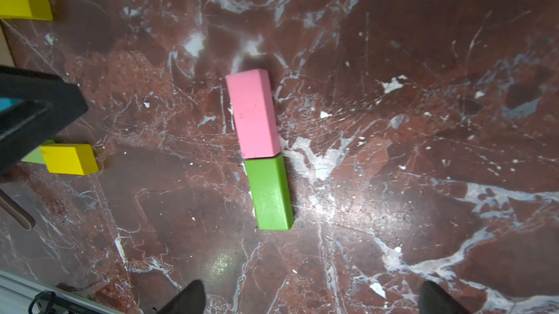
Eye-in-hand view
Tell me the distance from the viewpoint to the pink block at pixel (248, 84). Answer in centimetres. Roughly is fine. That's 16 cm.
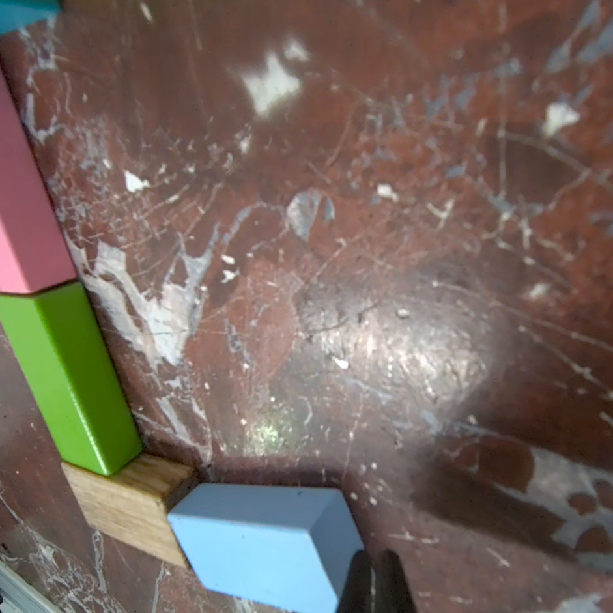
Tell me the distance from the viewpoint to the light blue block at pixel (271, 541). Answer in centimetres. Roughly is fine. That's 11 cm.
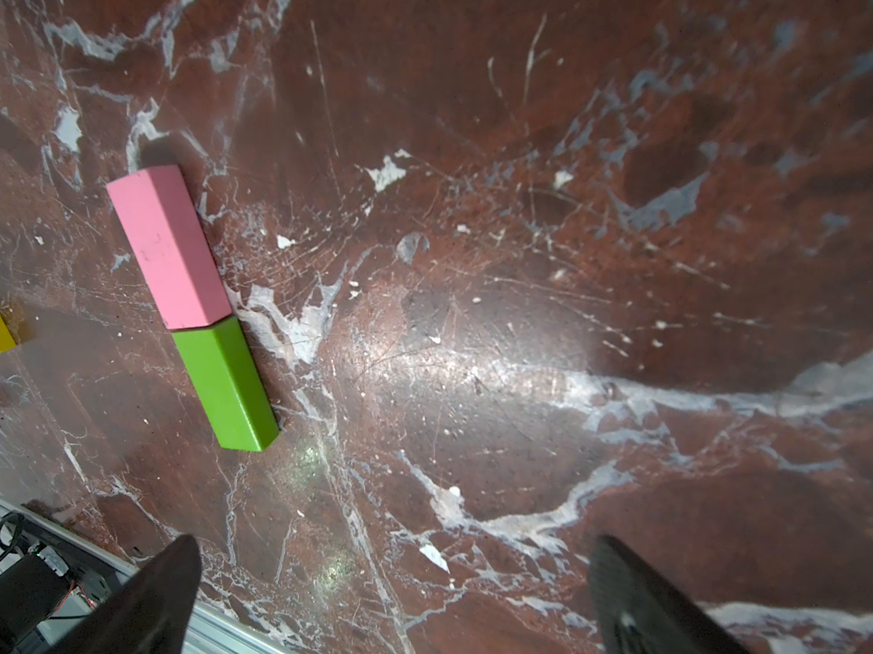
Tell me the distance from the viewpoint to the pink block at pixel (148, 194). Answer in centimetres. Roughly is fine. That's 15 cm.
